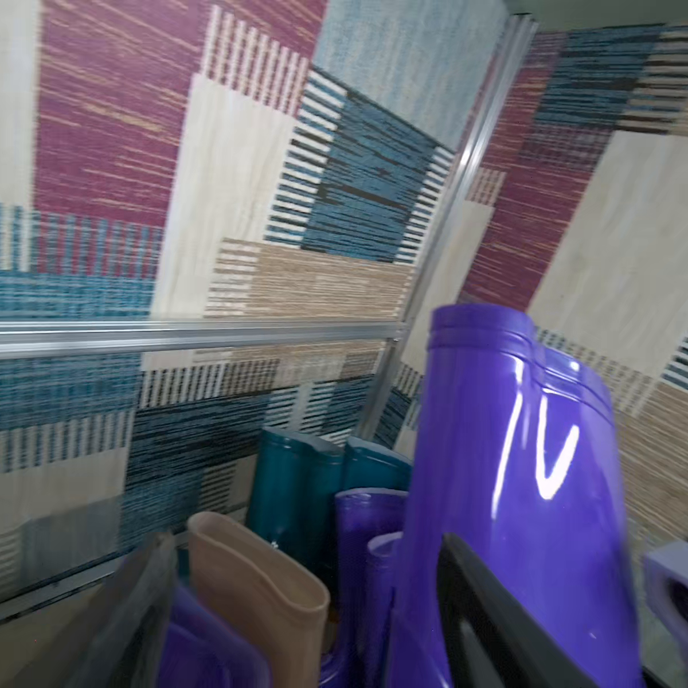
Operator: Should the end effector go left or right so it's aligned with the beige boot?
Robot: left
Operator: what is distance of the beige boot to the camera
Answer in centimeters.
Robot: 34.2 cm
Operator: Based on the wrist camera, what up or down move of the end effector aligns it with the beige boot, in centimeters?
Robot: 25.4 cm down
